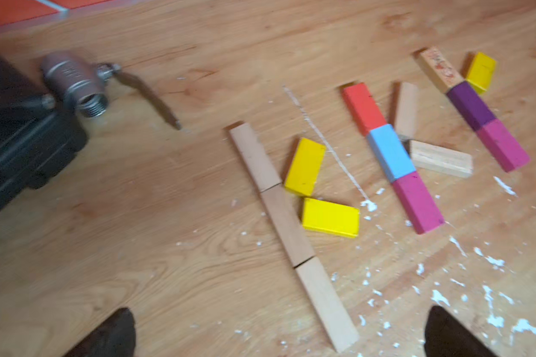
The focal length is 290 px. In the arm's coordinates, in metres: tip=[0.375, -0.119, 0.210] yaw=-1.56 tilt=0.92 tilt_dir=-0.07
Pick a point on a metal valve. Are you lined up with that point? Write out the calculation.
Metal valve: at (73, 83)
Spot straight below the gripper: (258, 310)
Error right in the image: about -0.189 m
Error up in the image: about 0.189 m
Image right, in the arm's axes = (cos(yaw), sin(yaw)) = (cos(-1.56), sin(-1.56)) = (0.011, -1.000)
Image up, in the arm's axes = (-sin(yaw), cos(yaw)) = (1.000, 0.011)
Move = error right * image right + error up * image up = -0.189 * (0.011, -1.000) + 0.189 * (1.000, 0.011) = (0.187, 0.191) m
Target = tip + move = (0.375, -0.119) + (0.187, 0.191) = (0.562, 0.072) m
Length of the move = sqrt(0.187^2 + 0.191^2) = 0.267 m
Lined up (within 0.02 m)? 0.267 >= 0.02, so no
